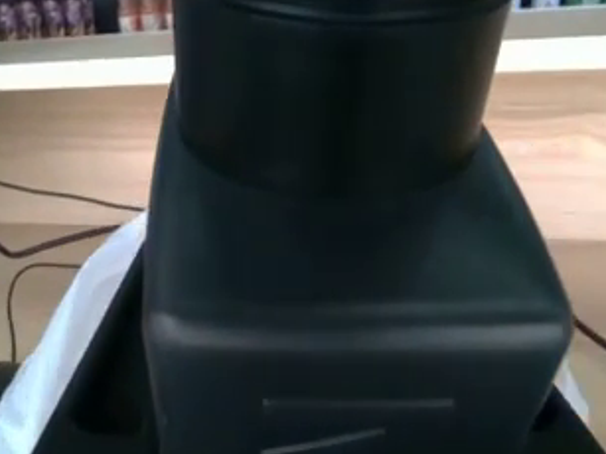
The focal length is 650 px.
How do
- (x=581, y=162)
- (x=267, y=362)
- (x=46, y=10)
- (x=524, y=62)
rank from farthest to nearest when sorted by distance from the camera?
(x=46, y=10) > (x=581, y=162) > (x=524, y=62) > (x=267, y=362)

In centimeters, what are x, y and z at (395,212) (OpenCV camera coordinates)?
(0.9, -0.1, 6.4)

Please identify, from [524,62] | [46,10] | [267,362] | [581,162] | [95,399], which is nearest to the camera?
[267,362]

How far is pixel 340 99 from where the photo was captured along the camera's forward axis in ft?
0.197

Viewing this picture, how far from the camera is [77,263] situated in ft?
1.800

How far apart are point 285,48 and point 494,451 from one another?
1.69 inches

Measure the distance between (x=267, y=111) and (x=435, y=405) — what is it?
0.031 metres

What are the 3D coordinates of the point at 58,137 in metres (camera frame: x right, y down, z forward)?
(-0.227, -0.082, 0.585)

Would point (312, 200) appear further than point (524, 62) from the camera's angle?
No

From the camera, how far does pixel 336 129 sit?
0.201ft

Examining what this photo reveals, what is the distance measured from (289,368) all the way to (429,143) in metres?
0.026

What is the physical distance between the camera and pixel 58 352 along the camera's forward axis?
277 mm

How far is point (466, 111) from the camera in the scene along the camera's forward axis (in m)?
0.066

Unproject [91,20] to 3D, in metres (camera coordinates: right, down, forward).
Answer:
(-0.606, -0.584, 1.831)

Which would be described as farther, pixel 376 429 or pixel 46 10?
pixel 46 10

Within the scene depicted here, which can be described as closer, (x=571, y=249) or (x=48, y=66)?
(x=48, y=66)

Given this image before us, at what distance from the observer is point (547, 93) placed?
0.506 m

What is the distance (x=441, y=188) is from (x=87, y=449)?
0.163ft

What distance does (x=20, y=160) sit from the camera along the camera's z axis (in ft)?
1.976

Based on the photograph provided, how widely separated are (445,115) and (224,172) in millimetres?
22

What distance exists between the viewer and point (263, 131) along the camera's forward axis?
6.2 cm

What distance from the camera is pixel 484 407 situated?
0.060 metres

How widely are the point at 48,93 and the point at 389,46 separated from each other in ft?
1.868
